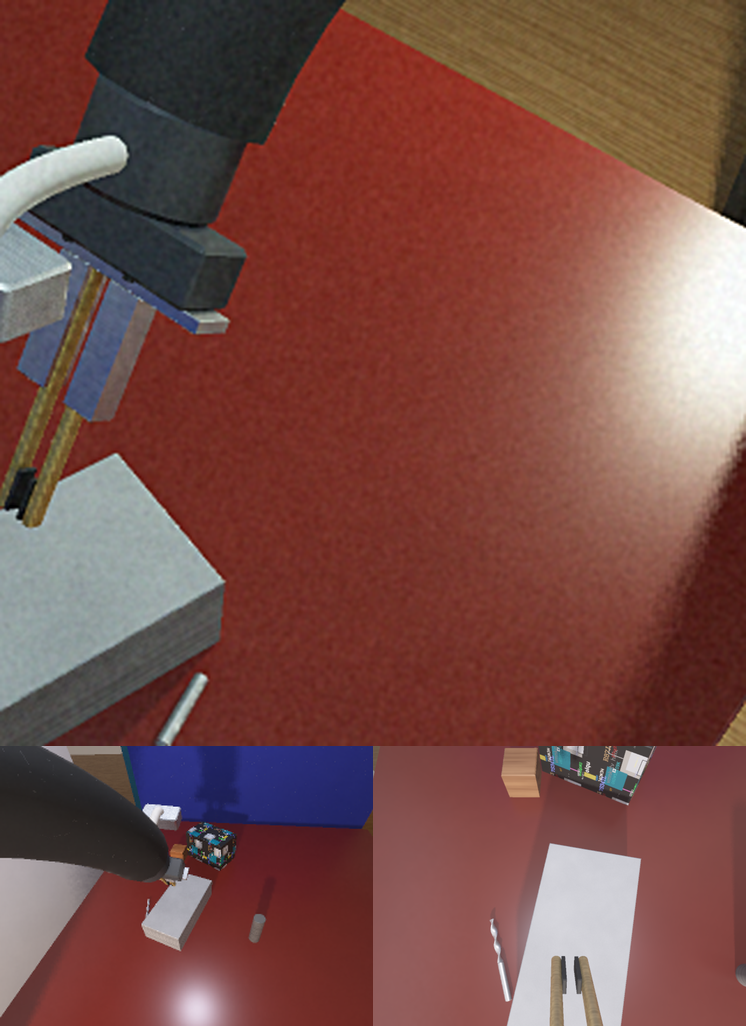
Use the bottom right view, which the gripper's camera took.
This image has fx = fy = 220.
distance camera to the cube at x=521, y=772 - 25.8 centimeters
camera depth of the surface at x=434, y=872 - 27.5 centimeters
3D dist the box at x=579, y=926 to the cube at x=521, y=772 - 19.4 centimeters
far object the surface at x=631, y=970 vs the box at x=579, y=926 - the surface at x=631, y=970
the surface at x=416, y=1014 range from camera - 23.4 centimeters
which farther the surface at x=577, y=1005 or the surface at x=432, y=993 - the surface at x=432, y=993
depth of the surface at x=374, y=998 - 24.0 centimeters
the surface at x=527, y=760 observed depth - 26.2 centimeters
